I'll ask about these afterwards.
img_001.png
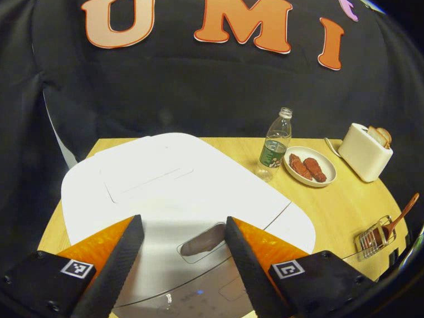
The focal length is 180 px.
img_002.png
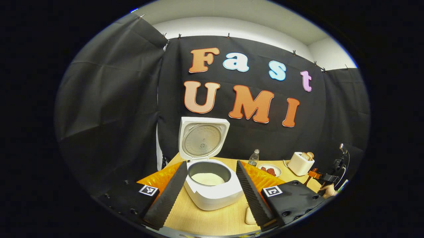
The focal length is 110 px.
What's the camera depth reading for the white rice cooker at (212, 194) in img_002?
26.3 cm.
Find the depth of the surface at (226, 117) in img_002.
89.4 cm.
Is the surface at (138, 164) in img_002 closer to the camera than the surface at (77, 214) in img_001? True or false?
False.
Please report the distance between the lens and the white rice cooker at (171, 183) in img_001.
20.7 cm.
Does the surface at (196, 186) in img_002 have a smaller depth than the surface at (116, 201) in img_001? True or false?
False.
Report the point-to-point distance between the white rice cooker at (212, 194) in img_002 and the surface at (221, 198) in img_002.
3.6 cm.
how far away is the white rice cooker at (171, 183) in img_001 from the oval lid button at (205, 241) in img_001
9.1 cm.
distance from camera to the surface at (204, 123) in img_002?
46.4 cm.
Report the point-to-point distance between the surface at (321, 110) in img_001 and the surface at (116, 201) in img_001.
87.6 cm.
